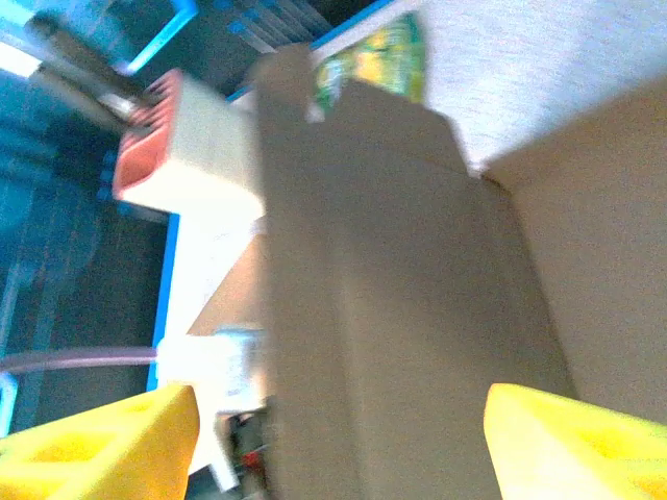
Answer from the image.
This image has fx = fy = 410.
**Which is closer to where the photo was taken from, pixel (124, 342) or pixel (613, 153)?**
Pixel (613, 153), it seems.

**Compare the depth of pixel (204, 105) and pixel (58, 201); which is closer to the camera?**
Pixel (204, 105) is the nearer one.

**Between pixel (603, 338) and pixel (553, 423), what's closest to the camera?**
That's pixel (553, 423).

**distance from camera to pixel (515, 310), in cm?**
29.1 centimetres.

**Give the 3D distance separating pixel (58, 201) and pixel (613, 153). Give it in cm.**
80.9 centimetres or so.

